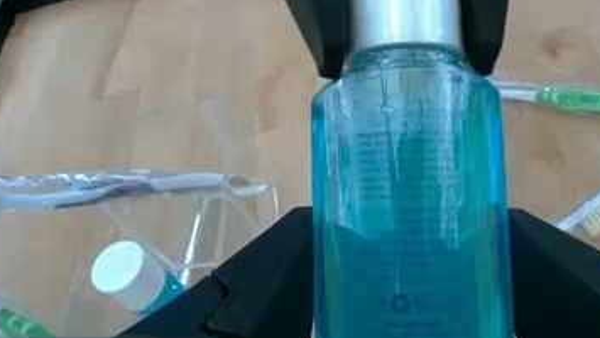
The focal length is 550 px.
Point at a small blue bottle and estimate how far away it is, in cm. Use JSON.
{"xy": [414, 332], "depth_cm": 8.2}
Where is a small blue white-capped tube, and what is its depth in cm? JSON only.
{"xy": [134, 278], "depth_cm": 21.2}
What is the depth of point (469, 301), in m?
0.08
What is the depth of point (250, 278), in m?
0.07
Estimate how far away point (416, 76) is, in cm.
9.0
